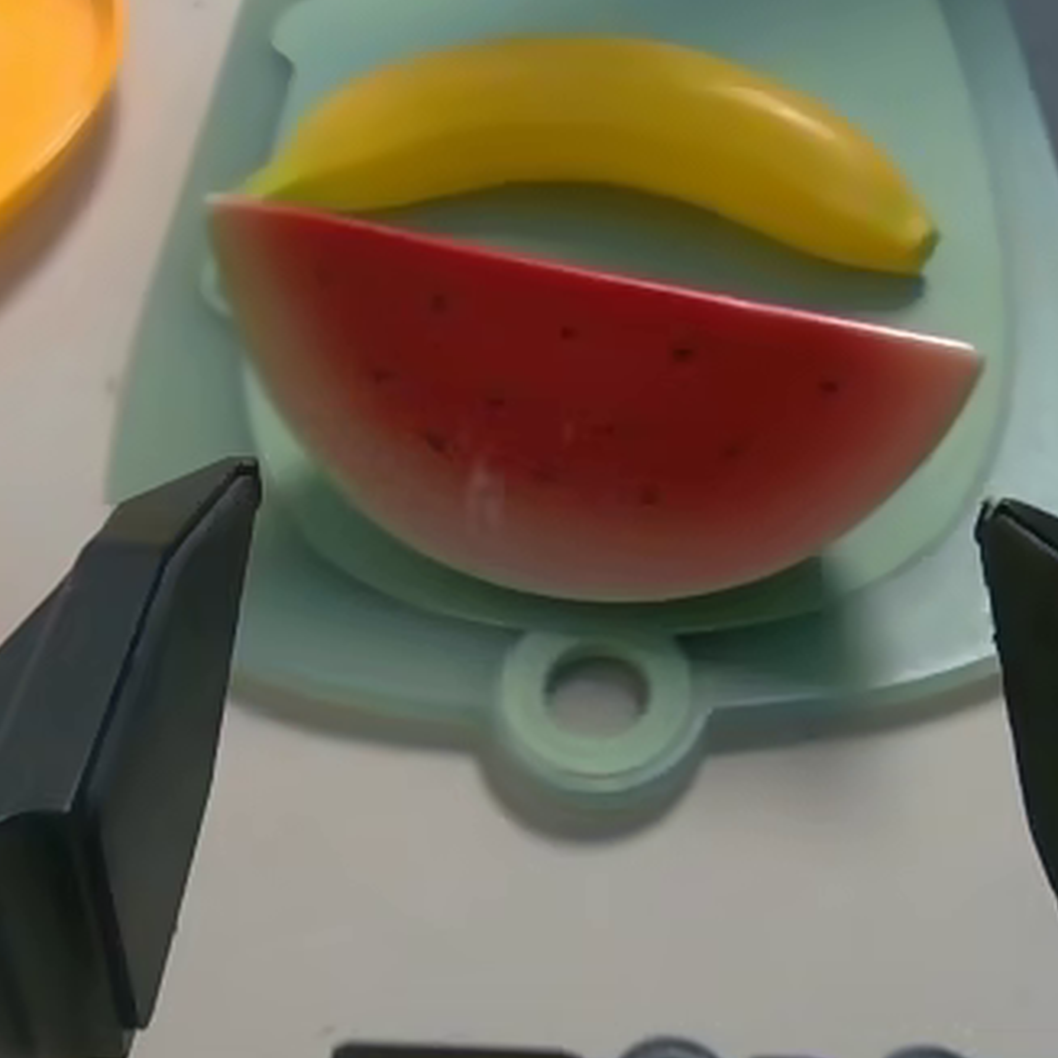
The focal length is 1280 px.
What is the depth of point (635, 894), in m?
0.21
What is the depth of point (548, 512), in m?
0.22
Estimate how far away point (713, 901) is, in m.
0.21
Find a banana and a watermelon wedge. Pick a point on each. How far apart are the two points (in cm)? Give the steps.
Banana: pixel (645, 114), depth ≈ 30.1 cm
Watermelon wedge: pixel (558, 428), depth ≈ 21.5 cm
Offset across the image ≈ 8.0 cm
Depth offset = 30.1 - 21.5 = 8.6 cm
Straight-line distance = √(offset across the image² + depth offset²) = √(8.0² + 8.6²) = 11.7 cm
